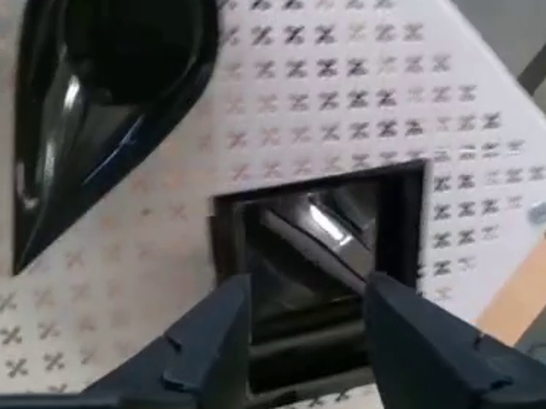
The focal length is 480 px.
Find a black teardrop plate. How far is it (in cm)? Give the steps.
Pixel: (118, 46)
Edges: (15, 107), (187, 111)
Span in pixels = √((187 − 15)² + (111 − 107)²) = 172 px
Real span ≈ 4.6 cm
Depth = focal length × real span ÷ span in pixels = 480 × 4.6 ÷ 172 = 12.8 cm
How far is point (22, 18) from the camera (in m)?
0.13
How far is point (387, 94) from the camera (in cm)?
17.4
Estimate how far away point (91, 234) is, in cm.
15.6
